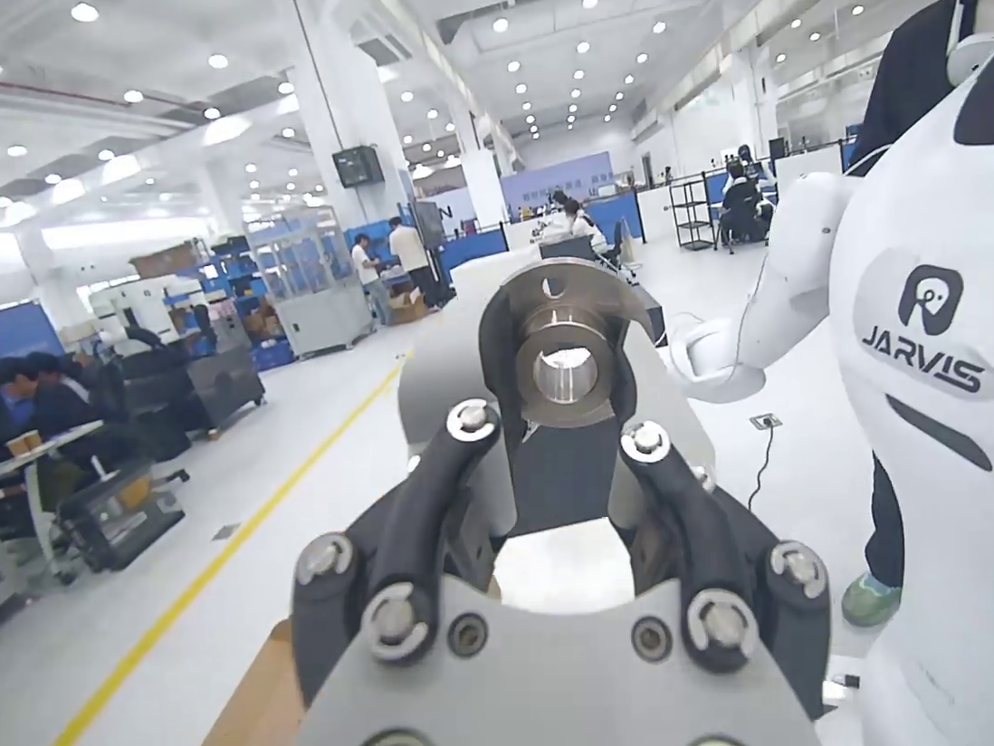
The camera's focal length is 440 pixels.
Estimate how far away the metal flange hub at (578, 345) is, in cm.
13.7
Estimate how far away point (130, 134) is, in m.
5.76
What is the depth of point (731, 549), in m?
0.07
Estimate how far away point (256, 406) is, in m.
4.40
